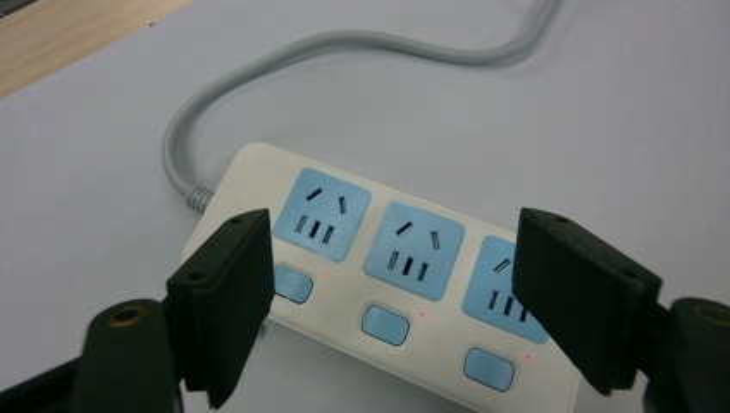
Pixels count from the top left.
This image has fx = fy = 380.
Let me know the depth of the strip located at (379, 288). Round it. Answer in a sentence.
The strip located at (379, 288) has a depth from the camera of 0.15 metres.
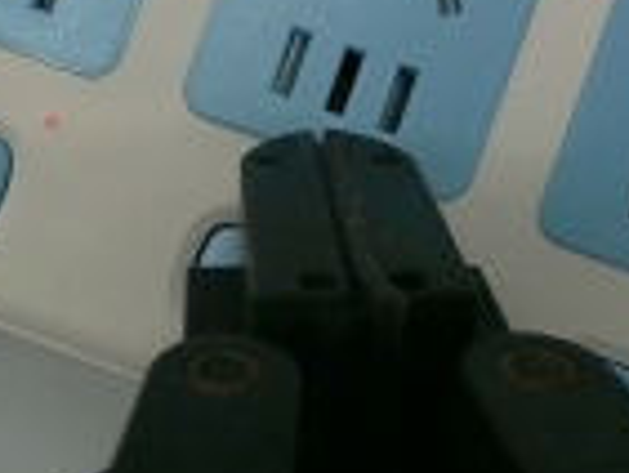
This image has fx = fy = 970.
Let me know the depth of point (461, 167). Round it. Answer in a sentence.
Point (461, 167) has a depth from the camera of 0.11 metres.
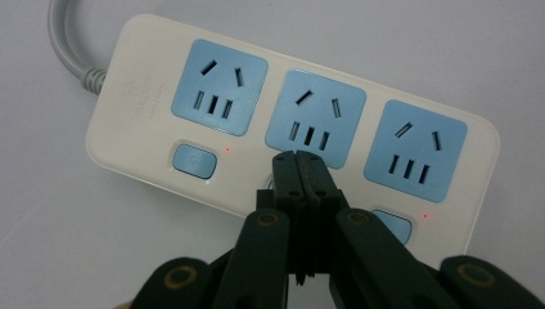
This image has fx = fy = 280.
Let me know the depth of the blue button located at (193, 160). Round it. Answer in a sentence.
The blue button located at (193, 160) has a depth from the camera of 0.12 metres.
